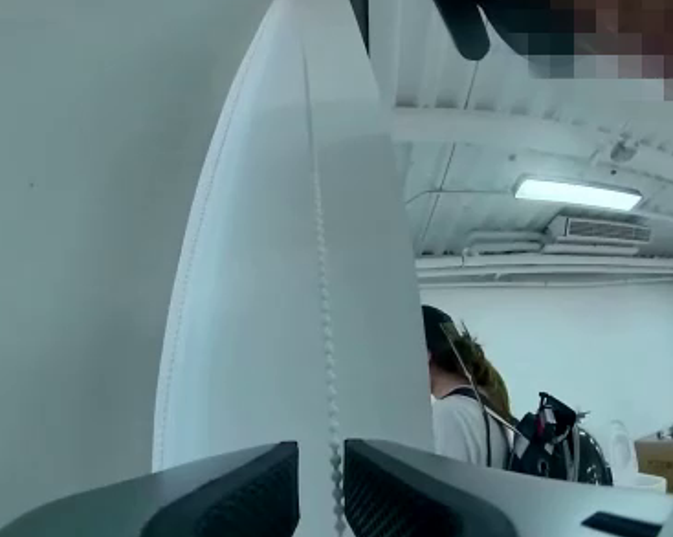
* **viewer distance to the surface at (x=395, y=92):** 1.40 meters
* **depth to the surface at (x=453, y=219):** 2.38 meters
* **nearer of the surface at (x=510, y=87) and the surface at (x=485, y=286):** The surface at (x=510, y=87)
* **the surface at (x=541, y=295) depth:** 2.61 meters
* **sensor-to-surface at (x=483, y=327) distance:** 2.53 meters
